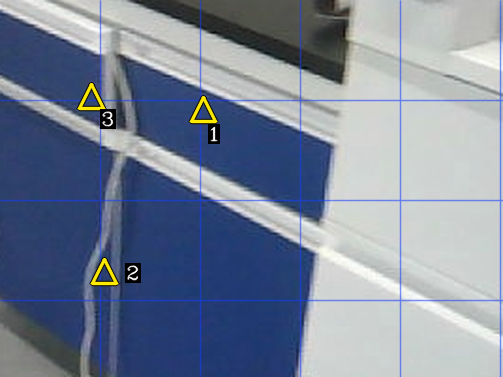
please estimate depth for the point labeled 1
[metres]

Roughly 1.18 m.

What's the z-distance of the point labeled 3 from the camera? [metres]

Approximately 1.29 m.

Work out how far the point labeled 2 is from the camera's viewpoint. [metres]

1.45 m, roughly.

